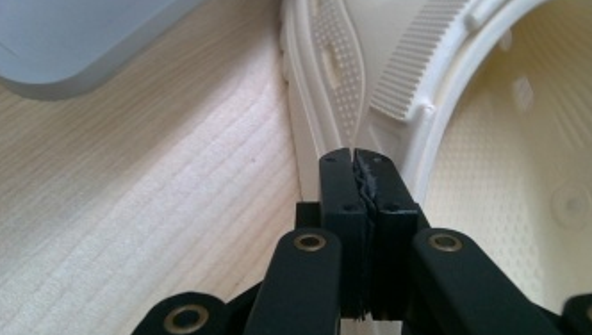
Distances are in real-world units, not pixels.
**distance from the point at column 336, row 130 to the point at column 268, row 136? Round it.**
about 0.04 metres

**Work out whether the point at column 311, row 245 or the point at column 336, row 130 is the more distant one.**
the point at column 336, row 130

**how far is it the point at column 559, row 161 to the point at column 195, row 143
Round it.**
about 0.16 metres

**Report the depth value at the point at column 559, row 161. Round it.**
about 0.17 metres

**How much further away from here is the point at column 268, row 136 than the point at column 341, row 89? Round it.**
about 0.03 metres

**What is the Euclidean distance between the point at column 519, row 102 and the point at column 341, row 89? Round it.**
about 0.10 metres

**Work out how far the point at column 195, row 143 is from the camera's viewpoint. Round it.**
about 0.16 metres

